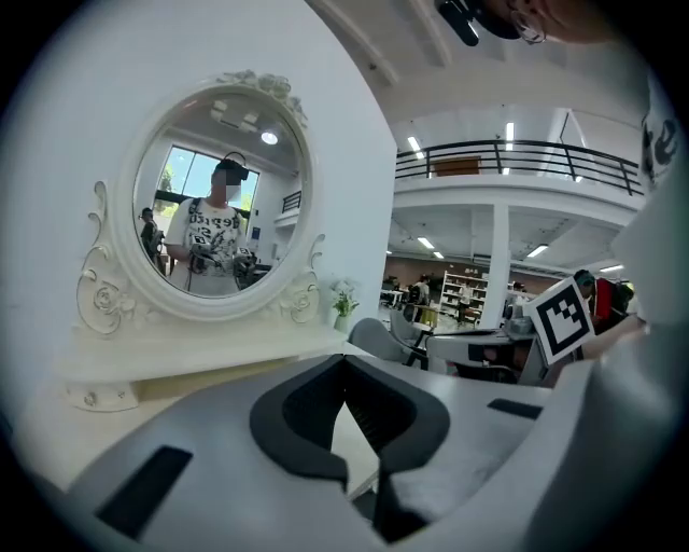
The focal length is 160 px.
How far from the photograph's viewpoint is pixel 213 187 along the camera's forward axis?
311 millimetres

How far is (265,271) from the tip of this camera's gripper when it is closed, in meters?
0.410

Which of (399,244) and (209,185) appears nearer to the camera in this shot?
(209,185)

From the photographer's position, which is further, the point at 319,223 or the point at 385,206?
the point at 385,206

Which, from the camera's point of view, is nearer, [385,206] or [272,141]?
[272,141]

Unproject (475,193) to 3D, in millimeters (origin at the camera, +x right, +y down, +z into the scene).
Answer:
(2054, -1297, 2004)

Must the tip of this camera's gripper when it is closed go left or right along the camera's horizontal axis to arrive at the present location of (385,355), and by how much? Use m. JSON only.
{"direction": "right", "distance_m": 0.247}

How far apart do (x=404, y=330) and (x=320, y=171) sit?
131.3 centimetres

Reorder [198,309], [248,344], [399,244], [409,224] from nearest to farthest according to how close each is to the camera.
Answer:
[198,309], [248,344], [409,224], [399,244]

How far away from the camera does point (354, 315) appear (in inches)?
33.02

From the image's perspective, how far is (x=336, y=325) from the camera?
0.628 m

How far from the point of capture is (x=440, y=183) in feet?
7.569

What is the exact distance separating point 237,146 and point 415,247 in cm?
483.8

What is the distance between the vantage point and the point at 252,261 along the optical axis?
0.414 meters

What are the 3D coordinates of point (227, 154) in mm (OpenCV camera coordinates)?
(-306, -317, 313)

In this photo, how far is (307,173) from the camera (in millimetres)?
464

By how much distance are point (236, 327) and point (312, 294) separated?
0.846 feet

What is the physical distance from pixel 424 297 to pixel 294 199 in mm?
3356

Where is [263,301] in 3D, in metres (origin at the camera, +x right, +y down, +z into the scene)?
(-0.222, 0.070, 0.414)

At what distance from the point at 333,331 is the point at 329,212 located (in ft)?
1.416

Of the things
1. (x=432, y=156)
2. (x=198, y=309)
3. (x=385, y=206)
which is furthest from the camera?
(x=432, y=156)

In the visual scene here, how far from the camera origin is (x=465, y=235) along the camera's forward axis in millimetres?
3620

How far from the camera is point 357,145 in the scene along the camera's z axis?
2.151ft

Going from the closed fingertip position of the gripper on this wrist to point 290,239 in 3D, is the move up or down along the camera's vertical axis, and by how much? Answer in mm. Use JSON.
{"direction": "up", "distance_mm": 164}

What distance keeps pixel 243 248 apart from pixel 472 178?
315.1cm

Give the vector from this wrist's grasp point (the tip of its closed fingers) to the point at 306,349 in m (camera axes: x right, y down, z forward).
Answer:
(-0.108, 0.138, 0.284)

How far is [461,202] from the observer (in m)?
2.168
